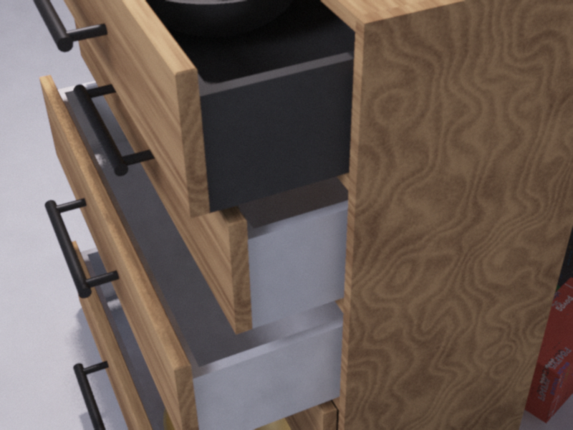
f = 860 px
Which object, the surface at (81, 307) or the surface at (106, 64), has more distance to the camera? surface at (81, 307)
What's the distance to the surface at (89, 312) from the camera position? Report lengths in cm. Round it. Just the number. 96
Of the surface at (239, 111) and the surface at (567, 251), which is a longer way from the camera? surface at (567, 251)
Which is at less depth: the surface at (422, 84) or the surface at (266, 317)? surface at (422, 84)
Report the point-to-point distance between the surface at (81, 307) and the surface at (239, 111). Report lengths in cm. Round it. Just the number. 66
